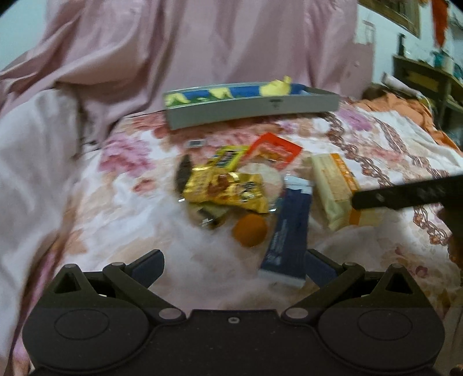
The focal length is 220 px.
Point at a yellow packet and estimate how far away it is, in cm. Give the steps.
Position in the image: (213, 184)
Edges: (187, 182), (263, 194)
Apparent size = √((263 − 187)² + (194 − 182)²) = 77 px
Physical size ≈ 9.6 cm
Distance = focal length × physical size / apparent size = 220 × 9.6 / 77 = 27.4 cm
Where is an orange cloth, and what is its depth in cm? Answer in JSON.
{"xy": [386, 103], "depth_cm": 64.0}
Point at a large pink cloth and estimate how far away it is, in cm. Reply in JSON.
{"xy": [124, 52], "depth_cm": 33.6}
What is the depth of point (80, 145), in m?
0.376
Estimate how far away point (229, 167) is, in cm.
32.2
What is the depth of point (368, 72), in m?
0.798
